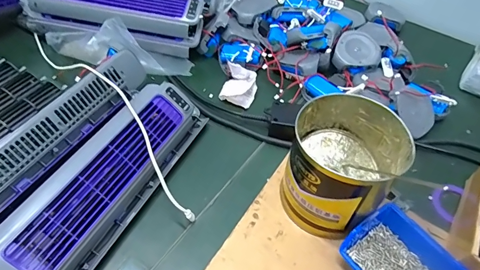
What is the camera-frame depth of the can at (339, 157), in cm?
41.3
